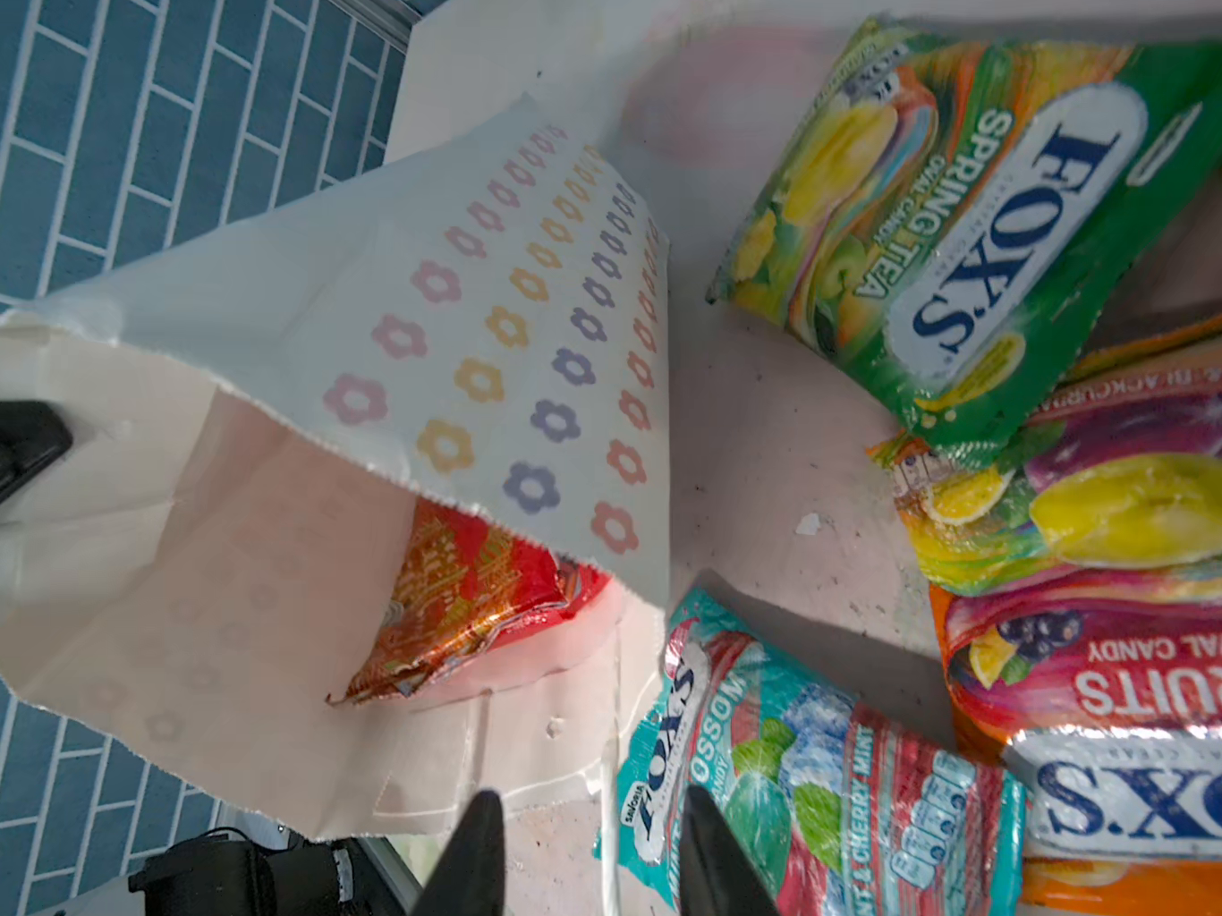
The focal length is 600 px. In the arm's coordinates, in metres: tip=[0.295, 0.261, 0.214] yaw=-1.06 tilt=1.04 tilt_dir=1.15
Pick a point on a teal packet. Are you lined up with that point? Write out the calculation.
Teal packet: pixel (878, 830)
Spot straight below the gripper: (907, 741)
Offset right in the image ~ -0.011 m
Offset up in the image ~ -0.026 m
Image right, in the arm's axes = (cos(yaw), sin(yaw)) = (cos(-1.06), sin(-1.06)) = (0.489, -0.872)
Image up, in the arm's axes = (-sin(yaw), cos(yaw)) = (0.872, 0.489)
Move = offset right * image right + offset up * image up = -0.011 * (0.489, -0.872) + (-0.026) * (0.872, 0.489) = (-0.028, -0.003) m
Goal = tip + move = (0.295, 0.261) + (-0.028, -0.003) = (0.267, 0.258) m
Length of the move = sqrt((-0.028)**2 + (-0.003)**2) = 0.028 m
Lined up (within 0.02 m)? 0.028 >= 0.02, so no
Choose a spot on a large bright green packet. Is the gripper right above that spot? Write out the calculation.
Large bright green packet: pixel (980, 177)
Spot straight below the gripper: (907, 741)
Offset right in the image ~ 0.053 m
Offset up in the image ~ 0.180 m
Image right, in the arm's axes = (cos(yaw), sin(yaw)) = (cos(-1.06), sin(-1.06)) = (0.489, -0.872)
Image up, in the arm's axes = (-sin(yaw), cos(yaw)) = (0.872, 0.489)
Move = offset right * image right + offset up * image up = 0.053 * (0.489, -0.872) + 0.180 * (0.872, 0.489) = (0.183, 0.042) m
Goal = tip + move = (0.295, 0.261) + (0.183, 0.042) = (0.478, 0.303) m
Length of the move = sqrt(0.183**2 + 0.042**2) = 0.188 m
Lined up (within 0.02 m)? 0.188 >= 0.02, so no
